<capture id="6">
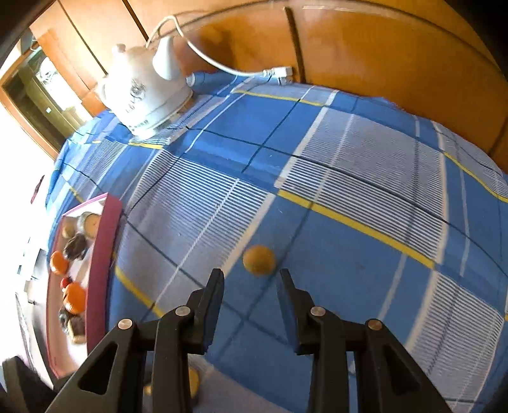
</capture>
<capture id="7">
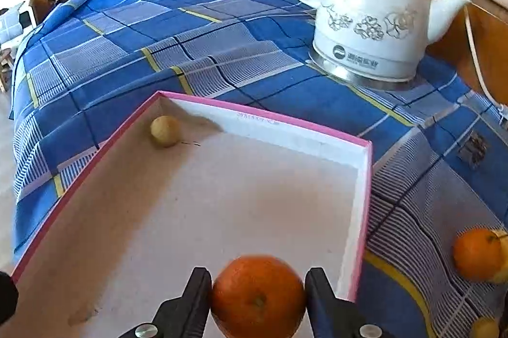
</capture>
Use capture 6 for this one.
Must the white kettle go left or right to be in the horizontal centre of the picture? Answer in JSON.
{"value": "right"}
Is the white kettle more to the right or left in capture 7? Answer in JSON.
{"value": "right"}
